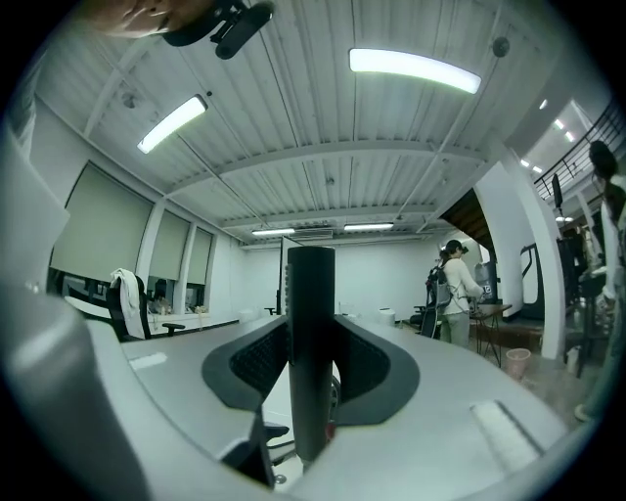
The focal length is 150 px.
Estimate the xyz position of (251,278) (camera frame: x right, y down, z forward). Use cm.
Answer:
(-202.7, 109.5, 467.0)

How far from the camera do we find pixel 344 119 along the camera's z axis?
1.37m

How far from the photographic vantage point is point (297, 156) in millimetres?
1686

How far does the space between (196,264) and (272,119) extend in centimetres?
367.7

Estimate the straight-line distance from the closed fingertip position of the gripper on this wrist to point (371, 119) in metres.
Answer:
2.05

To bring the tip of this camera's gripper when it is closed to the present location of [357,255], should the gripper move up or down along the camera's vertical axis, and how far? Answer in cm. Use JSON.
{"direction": "down", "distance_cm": 26.3}

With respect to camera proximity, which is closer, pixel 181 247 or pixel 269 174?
pixel 269 174

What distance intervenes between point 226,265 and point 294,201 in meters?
2.90

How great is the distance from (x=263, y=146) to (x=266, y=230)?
2.29 metres

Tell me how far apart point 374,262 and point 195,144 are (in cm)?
481.6

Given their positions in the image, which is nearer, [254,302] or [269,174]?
[269,174]

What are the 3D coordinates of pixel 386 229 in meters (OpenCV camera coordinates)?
(2.226, -0.483, 4.179)

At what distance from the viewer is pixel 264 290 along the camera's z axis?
4.49 m

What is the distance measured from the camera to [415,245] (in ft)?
13.54

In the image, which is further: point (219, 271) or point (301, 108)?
point (219, 271)

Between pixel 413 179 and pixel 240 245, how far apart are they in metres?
5.09

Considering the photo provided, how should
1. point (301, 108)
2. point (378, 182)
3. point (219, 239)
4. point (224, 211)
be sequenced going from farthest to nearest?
point (219, 239) > point (224, 211) > point (378, 182) > point (301, 108)

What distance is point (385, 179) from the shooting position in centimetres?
231.4

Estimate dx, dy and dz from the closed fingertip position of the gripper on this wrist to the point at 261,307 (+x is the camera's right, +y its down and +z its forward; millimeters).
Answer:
(-1601, 1905, 4220)

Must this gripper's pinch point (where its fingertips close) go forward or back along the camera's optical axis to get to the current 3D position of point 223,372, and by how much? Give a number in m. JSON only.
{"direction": "back", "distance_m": 0.054}

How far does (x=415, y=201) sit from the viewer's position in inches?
112.73

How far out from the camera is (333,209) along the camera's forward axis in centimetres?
327.0

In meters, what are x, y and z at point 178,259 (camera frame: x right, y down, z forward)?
(-3.060, 0.327, 2.693)

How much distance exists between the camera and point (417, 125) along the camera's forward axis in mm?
1284

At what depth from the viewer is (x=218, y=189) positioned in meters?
2.47

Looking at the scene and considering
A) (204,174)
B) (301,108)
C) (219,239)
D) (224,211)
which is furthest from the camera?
(219,239)

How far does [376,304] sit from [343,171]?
356.0cm
